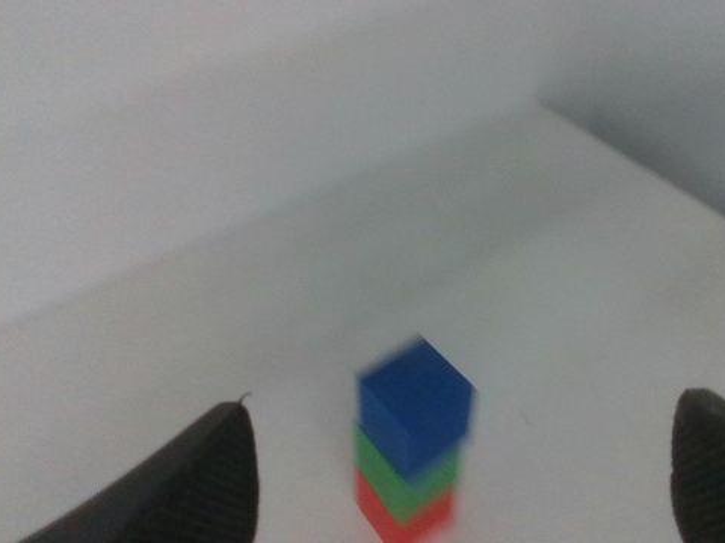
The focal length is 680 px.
Can I get the width of the blue cube? Report lengths in cm. Reply in plain English. Answer "none" if you can't see it.
Answer:
It measures about 7.0 cm.
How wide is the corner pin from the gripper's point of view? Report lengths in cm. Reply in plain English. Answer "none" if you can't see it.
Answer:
none
